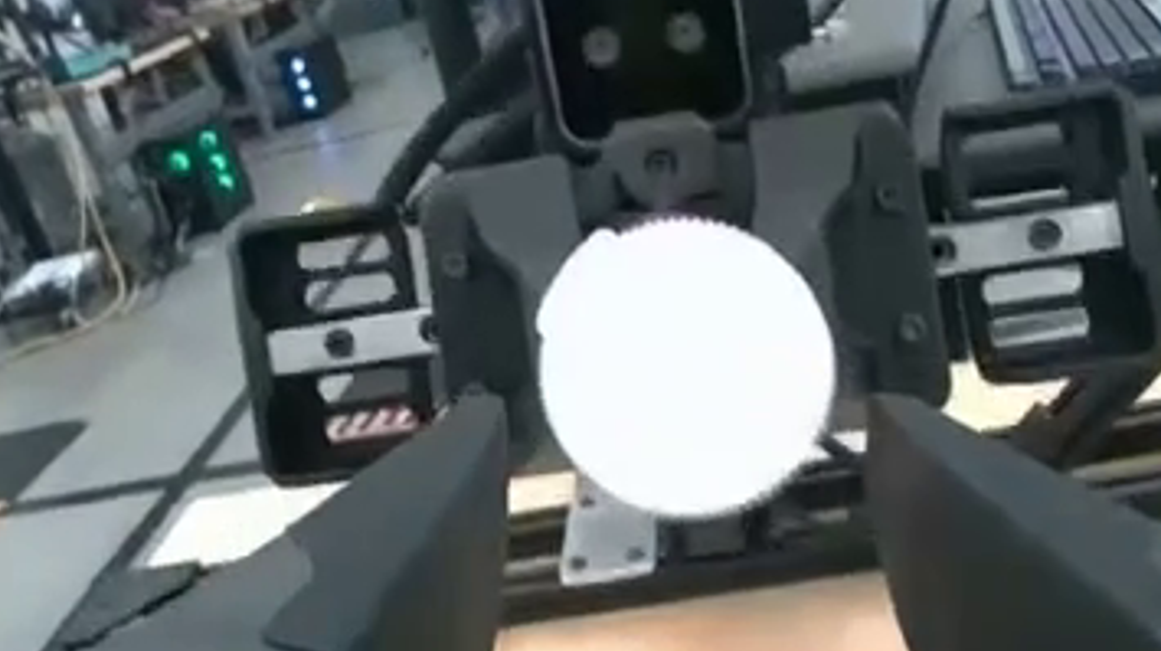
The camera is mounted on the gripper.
Determine the physical width of the white cap. To grasp the white cap, the gripper must open about 1.0 inches.
How far from the camera would you say the white cap is? The estimated depth of the white cap from the camera is 3.8 inches.
